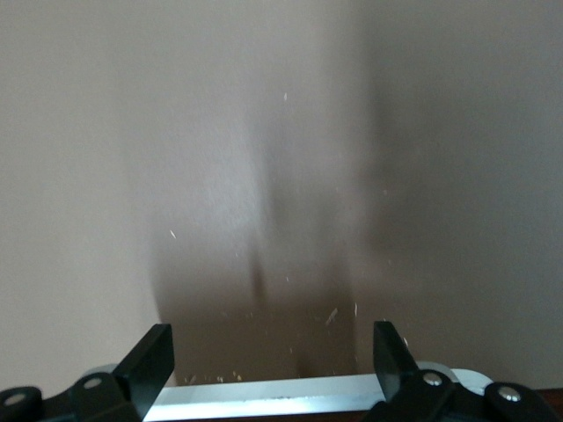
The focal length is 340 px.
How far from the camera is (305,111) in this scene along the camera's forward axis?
255 mm

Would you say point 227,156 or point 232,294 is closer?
point 227,156

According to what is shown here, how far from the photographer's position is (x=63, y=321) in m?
0.314

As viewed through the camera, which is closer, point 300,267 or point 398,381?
point 398,381

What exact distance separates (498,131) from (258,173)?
17.9cm

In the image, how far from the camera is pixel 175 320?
30.2cm

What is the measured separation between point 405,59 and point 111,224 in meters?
0.266

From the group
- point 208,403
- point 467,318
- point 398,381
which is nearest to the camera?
point 398,381

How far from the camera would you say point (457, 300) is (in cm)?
27.3

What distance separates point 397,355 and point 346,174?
0.162 metres

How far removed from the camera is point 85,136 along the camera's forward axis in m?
0.275

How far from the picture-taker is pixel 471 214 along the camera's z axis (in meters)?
0.259

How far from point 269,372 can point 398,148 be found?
22.0 centimetres

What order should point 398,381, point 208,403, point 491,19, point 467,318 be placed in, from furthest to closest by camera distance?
point 467,318 > point 491,19 > point 208,403 > point 398,381

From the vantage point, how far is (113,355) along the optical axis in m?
0.316

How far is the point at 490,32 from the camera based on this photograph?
0.232 meters

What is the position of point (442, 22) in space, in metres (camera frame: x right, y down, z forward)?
(0.109, -0.133, 0.233)

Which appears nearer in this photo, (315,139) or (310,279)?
(315,139)

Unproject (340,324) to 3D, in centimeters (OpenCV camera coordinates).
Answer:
(4.8, 9.3, 28.7)

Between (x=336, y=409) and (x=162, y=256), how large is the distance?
199 millimetres

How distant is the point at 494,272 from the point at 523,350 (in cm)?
7.2

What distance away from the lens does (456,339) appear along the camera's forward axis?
28.0 centimetres

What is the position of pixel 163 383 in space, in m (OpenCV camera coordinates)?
(-0.051, 0.071, 0.143)
